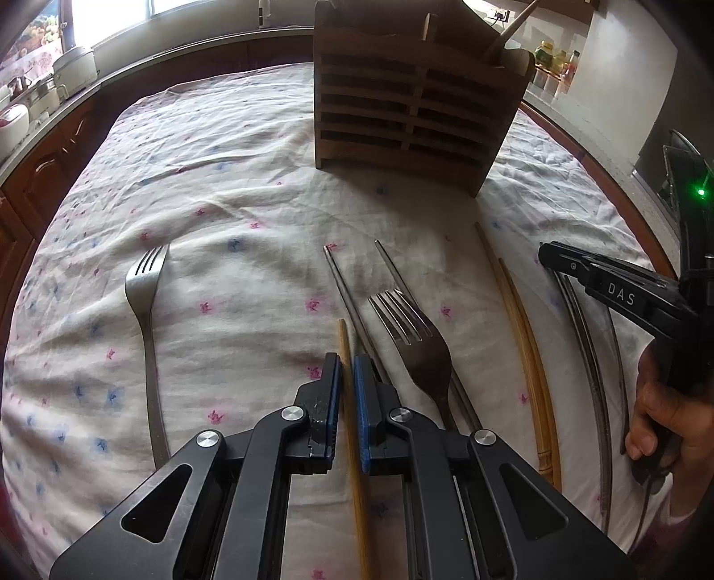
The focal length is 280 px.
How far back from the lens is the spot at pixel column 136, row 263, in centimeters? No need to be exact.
14
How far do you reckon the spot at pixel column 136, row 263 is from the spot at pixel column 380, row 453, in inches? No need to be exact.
7
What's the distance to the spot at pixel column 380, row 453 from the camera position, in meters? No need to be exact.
0.06
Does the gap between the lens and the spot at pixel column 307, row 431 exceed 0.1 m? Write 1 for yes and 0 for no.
0
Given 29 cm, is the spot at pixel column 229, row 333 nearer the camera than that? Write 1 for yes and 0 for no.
1
